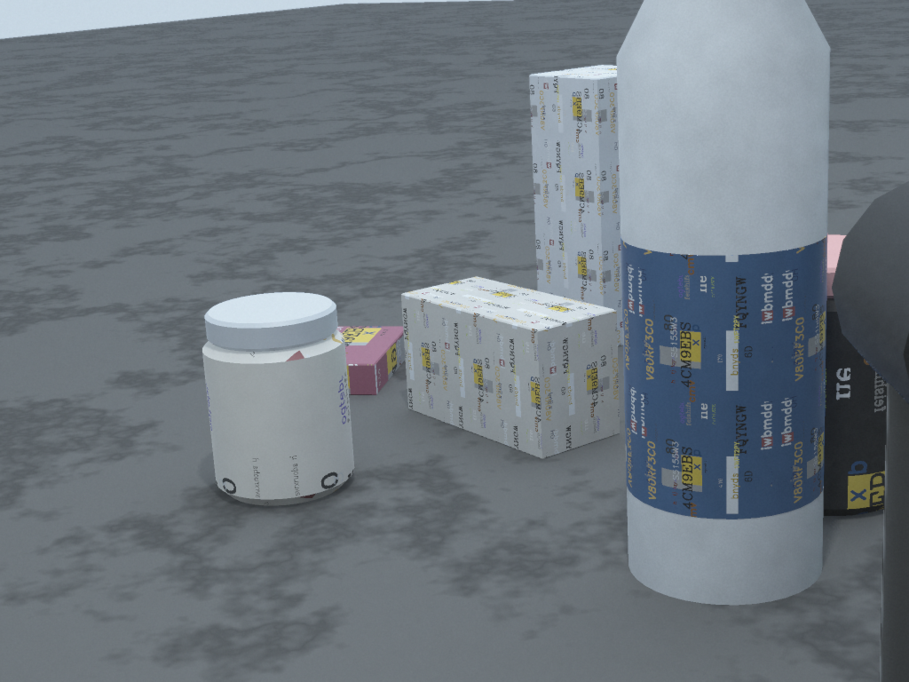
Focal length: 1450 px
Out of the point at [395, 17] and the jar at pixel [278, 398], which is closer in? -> the jar at pixel [278, 398]
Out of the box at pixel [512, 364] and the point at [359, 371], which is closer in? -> the box at pixel [512, 364]
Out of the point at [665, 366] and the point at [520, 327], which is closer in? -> the point at [665, 366]
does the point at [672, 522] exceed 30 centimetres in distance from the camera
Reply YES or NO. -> YES
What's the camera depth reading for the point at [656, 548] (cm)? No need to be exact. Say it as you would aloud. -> sixty-four centimetres
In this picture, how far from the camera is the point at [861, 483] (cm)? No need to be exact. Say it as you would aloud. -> seventy-one centimetres
